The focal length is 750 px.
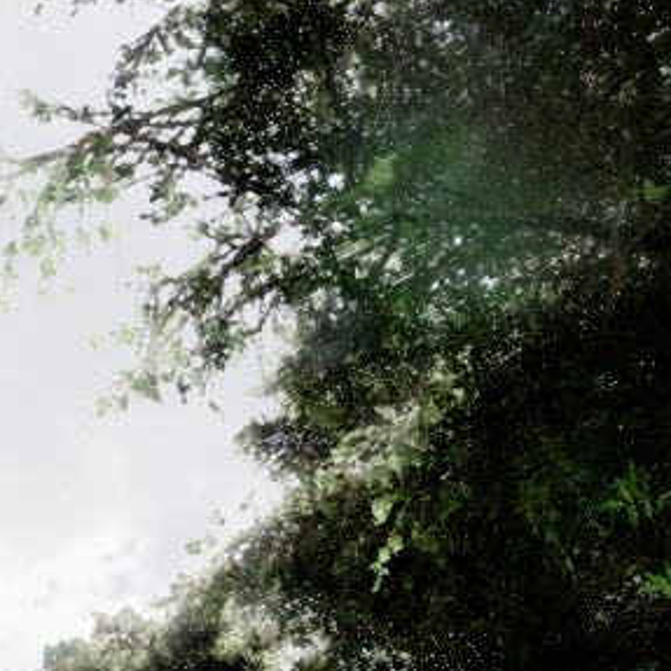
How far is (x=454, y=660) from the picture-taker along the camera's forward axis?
4662mm

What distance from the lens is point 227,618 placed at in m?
20.2

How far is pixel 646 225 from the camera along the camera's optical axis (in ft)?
7.78

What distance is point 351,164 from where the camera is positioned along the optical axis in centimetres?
243

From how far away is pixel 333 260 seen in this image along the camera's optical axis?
9.01ft

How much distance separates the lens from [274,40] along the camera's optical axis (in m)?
3.17

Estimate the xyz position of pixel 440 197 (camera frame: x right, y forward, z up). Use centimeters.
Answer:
(33, 256, 45)

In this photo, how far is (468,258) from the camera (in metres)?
2.86

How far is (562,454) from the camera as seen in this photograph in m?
2.47

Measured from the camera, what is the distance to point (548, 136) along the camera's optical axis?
320 cm
